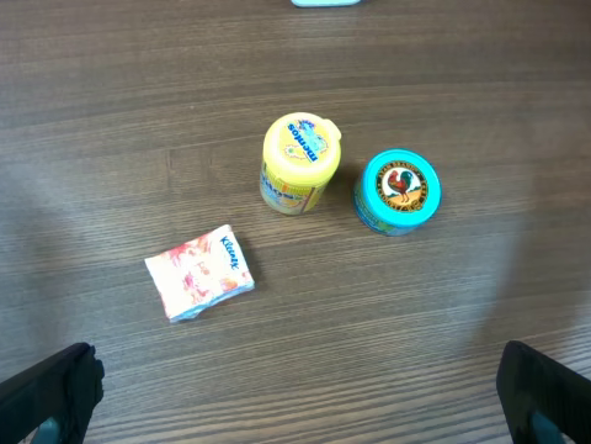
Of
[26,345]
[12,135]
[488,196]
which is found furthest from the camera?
[488,196]

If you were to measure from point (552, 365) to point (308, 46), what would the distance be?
409 millimetres

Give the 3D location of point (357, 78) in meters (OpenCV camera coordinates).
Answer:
(0.065, -0.151, 0.419)

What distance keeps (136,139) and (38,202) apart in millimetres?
97

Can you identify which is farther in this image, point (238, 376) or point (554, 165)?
point (554, 165)

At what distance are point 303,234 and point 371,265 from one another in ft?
0.222

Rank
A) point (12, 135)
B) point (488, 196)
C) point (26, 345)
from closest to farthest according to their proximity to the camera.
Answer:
point (26, 345) < point (12, 135) < point (488, 196)

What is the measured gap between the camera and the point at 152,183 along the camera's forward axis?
0.358 m

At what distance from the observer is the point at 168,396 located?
311 mm

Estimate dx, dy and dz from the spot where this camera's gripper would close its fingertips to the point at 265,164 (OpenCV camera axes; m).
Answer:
(-0.023, -0.077, 0.206)

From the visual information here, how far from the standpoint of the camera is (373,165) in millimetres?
354

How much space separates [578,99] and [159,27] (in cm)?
46.9

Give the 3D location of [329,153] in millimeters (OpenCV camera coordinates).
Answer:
(24, -49, 284)

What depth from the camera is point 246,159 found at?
376 millimetres

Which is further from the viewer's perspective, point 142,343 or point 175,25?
point 175,25

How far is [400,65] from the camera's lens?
1.414ft

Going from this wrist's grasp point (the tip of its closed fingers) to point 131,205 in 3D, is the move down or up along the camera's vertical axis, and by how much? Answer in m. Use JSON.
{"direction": "up", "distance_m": 0.049}

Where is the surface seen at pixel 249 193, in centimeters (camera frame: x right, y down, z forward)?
(-4.2, -2.7, 36.7)

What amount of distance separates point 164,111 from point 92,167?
83mm

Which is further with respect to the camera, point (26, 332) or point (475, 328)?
point (475, 328)

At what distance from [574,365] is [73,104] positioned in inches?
20.54

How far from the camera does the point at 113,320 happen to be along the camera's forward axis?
0.322 meters

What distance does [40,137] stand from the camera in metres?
0.357

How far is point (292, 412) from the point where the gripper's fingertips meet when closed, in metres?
0.254

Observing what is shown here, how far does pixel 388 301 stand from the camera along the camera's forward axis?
35.5cm

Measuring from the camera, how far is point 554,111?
44.1 centimetres

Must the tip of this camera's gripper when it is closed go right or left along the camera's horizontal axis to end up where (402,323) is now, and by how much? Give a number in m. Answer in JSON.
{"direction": "right", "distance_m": 0.094}
